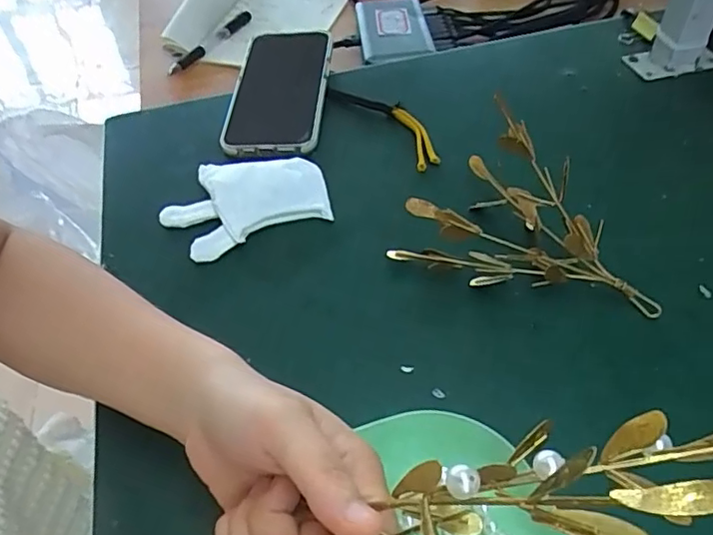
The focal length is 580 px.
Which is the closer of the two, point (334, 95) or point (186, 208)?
point (186, 208)

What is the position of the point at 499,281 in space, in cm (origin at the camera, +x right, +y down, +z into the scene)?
(9.4, 0.9, 38.3)

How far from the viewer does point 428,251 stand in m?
0.387

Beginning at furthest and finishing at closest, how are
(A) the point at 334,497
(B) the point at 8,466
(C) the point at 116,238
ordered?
(C) the point at 116,238, (B) the point at 8,466, (A) the point at 334,497

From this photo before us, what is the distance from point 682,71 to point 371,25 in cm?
30.6

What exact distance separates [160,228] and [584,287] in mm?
302

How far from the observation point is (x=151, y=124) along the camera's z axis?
51.5 cm

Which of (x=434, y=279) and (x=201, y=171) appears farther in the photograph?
(x=201, y=171)

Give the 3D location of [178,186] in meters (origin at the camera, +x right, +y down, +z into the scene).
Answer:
(-0.139, -0.063, 0.455)

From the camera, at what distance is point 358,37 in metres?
0.605

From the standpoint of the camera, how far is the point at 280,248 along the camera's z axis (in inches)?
16.63

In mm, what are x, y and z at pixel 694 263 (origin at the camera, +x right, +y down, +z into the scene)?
(223, -3, 384)

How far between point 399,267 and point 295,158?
126mm

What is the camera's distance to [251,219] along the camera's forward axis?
1.386 ft

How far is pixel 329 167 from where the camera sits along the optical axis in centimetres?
46.2

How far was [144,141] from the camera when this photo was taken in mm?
500

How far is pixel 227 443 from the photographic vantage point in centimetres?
23.5

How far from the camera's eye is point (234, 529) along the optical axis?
22.9 cm

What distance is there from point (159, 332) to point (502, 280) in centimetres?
21.4

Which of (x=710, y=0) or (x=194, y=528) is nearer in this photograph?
(x=194, y=528)

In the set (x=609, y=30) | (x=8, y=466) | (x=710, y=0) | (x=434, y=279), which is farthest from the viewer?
(x=609, y=30)

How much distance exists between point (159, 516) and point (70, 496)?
0.211 ft

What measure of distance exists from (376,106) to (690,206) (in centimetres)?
25.5
